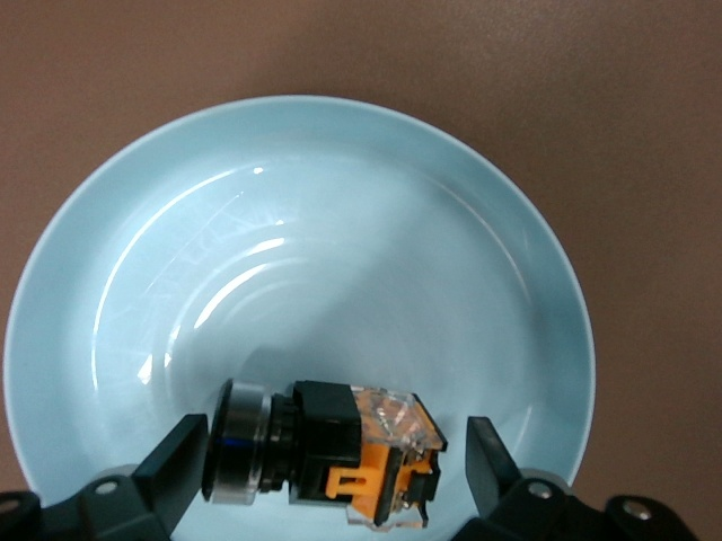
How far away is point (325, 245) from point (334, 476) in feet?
0.23

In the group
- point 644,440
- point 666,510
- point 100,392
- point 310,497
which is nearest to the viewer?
point 666,510

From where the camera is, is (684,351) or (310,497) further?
(684,351)

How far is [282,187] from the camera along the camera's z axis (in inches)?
5.40

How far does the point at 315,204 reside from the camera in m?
0.14

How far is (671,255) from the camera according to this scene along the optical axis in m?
0.15

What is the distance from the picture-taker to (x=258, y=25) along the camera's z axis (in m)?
0.14

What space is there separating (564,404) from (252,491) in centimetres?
10.4

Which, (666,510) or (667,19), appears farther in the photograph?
(667,19)

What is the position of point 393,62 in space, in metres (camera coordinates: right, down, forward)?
(0.009, -0.069, 0.141)

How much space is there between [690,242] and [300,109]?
143 millimetres

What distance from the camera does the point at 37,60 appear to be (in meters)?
0.14

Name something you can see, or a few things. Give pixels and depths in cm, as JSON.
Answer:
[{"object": "blue plate", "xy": [100, 227], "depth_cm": 13.2}, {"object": "black-and-orange switch", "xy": [337, 455], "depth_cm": 12.1}]

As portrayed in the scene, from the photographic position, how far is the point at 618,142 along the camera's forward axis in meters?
0.15

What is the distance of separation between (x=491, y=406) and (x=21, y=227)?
17.1cm

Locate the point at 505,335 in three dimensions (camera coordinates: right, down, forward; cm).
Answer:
(4.8, 2.0, 14.9)

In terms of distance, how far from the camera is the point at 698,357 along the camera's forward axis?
0.16 metres

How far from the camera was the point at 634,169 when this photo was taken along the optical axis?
0.491 feet
